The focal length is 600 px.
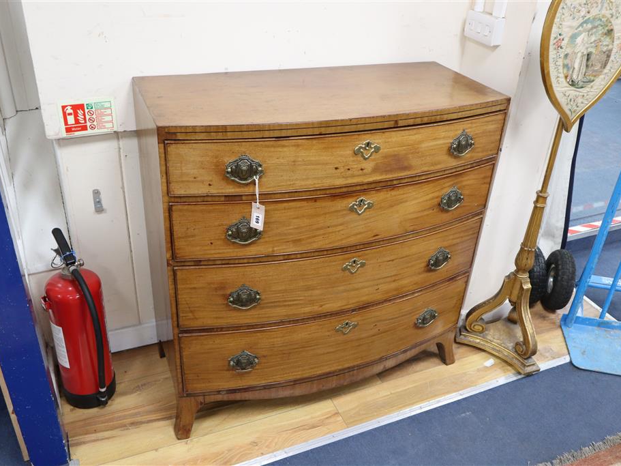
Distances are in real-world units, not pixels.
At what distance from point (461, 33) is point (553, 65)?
0.41 meters

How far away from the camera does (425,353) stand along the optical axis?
8.28 ft

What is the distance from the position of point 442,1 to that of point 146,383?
69.6 inches

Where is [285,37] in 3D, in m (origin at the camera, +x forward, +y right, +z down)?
(1.98, -0.08, -0.64)

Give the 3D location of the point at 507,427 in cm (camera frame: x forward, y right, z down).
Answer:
(221, 73, 72)

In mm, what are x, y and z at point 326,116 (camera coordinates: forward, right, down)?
(1614, 44, -314)

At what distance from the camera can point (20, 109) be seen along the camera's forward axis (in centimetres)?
211

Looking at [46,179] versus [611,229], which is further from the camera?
[611,229]

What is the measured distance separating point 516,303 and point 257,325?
3.85 ft

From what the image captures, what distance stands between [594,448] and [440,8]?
1.66 meters

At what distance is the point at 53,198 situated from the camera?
2200 mm

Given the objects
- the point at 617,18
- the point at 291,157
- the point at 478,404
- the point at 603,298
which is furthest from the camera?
the point at 603,298

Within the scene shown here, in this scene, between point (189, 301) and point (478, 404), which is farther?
point (478, 404)

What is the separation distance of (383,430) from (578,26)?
1.50 metres

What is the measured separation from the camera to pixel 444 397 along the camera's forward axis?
2.31 metres

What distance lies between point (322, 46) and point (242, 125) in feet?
2.20

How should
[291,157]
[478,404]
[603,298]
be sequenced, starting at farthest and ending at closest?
[603,298] > [478,404] > [291,157]

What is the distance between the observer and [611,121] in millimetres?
3140

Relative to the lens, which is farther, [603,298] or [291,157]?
[603,298]

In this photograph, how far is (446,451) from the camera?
2.10m

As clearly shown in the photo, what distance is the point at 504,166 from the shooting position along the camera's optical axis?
91.9 inches

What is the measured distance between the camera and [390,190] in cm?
179

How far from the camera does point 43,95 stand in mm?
1818
